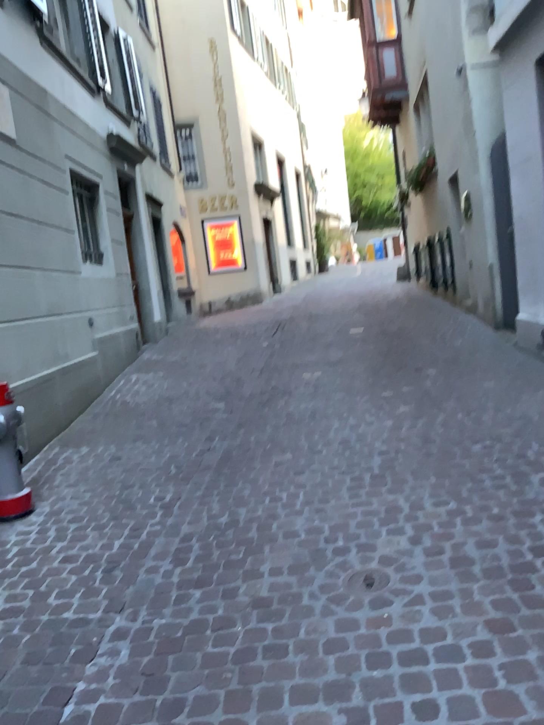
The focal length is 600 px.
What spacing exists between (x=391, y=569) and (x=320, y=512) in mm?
610

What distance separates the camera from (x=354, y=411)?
4.27 meters

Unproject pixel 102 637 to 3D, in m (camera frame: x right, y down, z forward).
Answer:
(-0.62, 1.03, 2.20)

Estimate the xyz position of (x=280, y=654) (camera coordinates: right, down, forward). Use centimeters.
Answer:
(3, 96, 194)

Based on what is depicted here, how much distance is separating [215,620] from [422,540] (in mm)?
872

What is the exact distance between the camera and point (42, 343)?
4949 millimetres

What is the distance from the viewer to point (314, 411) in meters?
4.45

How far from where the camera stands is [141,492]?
3.45m

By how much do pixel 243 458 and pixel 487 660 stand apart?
7.09 feet

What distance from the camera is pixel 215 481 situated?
11.4ft

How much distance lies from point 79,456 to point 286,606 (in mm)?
2431

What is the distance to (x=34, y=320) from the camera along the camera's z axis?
484 cm

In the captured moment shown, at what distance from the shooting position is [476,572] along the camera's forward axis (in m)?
2.16

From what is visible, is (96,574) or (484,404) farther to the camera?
(484,404)

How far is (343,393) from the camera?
4734mm

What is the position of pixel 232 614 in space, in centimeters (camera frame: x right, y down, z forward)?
(-14, 95, 219)

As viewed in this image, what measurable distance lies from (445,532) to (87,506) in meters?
1.94

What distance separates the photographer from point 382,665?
181cm

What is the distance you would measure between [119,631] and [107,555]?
23.8 inches
